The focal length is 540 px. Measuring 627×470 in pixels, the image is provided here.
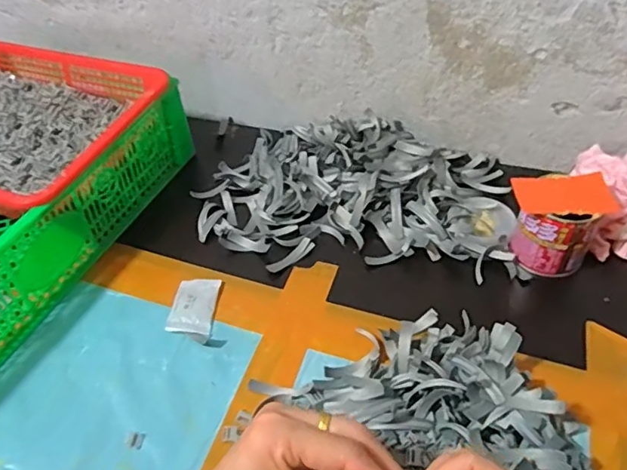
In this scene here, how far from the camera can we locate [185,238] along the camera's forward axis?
55.7 centimetres

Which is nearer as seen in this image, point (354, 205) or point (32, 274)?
point (32, 274)

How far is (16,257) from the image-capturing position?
45.0 cm

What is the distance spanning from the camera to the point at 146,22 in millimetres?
678

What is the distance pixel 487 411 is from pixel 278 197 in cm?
31.5

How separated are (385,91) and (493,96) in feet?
0.38

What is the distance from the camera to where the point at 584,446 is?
39.4cm

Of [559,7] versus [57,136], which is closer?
[559,7]

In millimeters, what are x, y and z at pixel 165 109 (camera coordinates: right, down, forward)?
(-167, -140, 606)

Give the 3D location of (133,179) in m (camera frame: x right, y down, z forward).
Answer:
(-0.197, -0.060, 0.586)

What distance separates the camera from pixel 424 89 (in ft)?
2.03

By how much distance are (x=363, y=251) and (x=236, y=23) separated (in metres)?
0.31

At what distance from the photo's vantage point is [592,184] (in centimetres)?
49.5

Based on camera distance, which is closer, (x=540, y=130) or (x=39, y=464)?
(x=39, y=464)

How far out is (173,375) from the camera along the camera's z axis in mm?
443

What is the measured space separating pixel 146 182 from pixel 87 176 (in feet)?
0.35

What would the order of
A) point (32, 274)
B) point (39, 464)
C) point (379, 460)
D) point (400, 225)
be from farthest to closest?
point (400, 225) → point (32, 274) → point (39, 464) → point (379, 460)

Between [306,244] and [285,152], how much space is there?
6.09 inches

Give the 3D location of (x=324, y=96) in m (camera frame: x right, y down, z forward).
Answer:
(0.012, -0.166, 0.660)

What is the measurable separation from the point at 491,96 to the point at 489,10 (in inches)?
3.55

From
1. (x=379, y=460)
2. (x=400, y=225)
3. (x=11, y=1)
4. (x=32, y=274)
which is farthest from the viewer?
(x=11, y=1)

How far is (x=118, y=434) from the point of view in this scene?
40.3 cm

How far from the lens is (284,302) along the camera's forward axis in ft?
1.64
